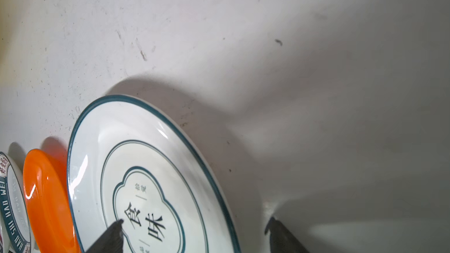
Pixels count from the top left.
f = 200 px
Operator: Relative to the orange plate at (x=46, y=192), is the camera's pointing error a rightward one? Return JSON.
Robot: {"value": "yes"}
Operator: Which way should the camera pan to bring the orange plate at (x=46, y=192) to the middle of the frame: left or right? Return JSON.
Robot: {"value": "left"}
